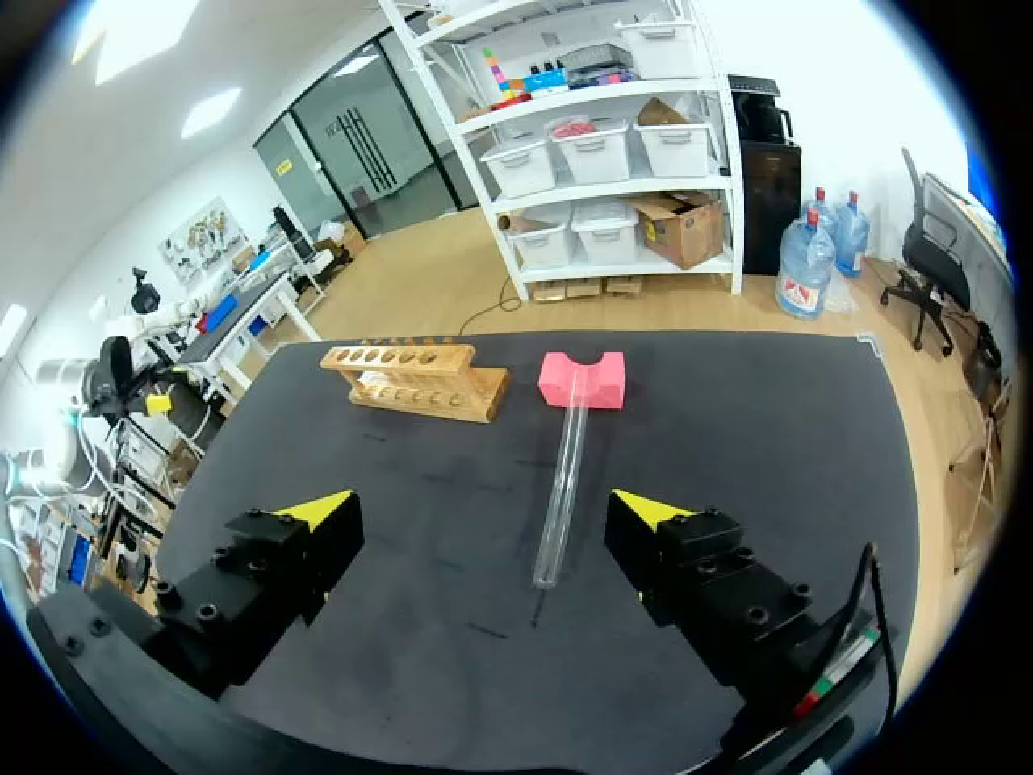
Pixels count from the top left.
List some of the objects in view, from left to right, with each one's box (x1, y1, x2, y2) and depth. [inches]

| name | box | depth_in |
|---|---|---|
| wooden test tube rack | [320, 344, 508, 423] | 16.1 |
| white plastic storage bin | [481, 136, 555, 199] | 48.9 |
| white metal shelf | [491, 153, 733, 215] | 43.6 |
| white plastic storage bin | [510, 203, 576, 268] | 60.3 |
| white metal shelf | [520, 244, 734, 283] | 55.4 |
| pink block | [537, 352, 625, 410] | 12.0 |
| white plastic storage bin | [552, 118, 631, 184] | 42.6 |
| white plastic storage bin | [571, 200, 639, 265] | 53.0 |
| cardboard box | [628, 192, 723, 270] | 45.4 |
| white plastic storage bin | [634, 123, 712, 178] | 37.0 |

